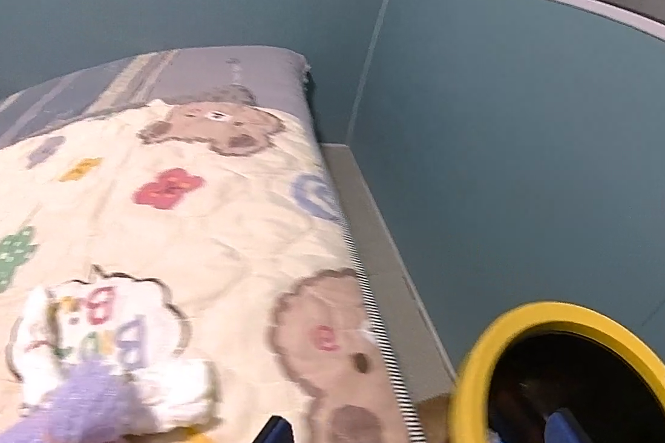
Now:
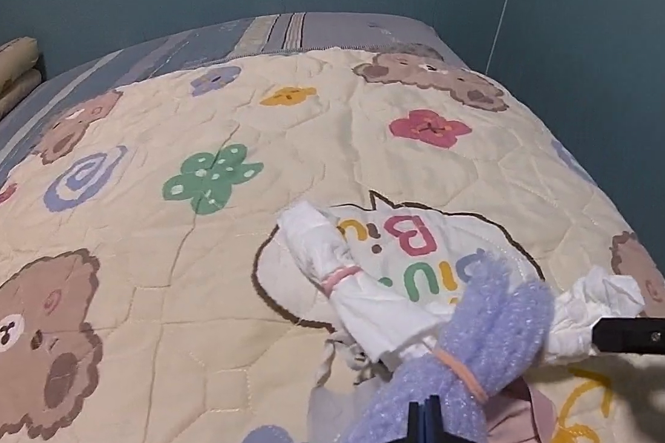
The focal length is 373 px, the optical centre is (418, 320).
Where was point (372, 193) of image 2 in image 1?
[93, 267]
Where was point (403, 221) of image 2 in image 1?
[101, 292]
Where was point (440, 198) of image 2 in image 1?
[137, 265]
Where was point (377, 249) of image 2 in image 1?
[74, 321]
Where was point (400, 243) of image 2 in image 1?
[89, 314]
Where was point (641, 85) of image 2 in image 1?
[479, 94]
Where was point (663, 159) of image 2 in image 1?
[496, 171]
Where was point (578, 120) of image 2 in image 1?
[425, 139]
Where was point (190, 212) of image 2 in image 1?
out of view
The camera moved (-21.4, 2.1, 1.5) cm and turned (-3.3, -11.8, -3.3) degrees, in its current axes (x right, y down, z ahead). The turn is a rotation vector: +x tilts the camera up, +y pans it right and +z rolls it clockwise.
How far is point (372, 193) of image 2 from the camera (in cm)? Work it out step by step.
Match in image 1: (93, 267)
Lens distortion: too large to triangulate
Depth ≈ 29.1 cm
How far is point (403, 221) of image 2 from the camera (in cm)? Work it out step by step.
Match in image 1: (101, 292)
Lens distortion: too large to triangulate
Depth ≈ 27.3 cm
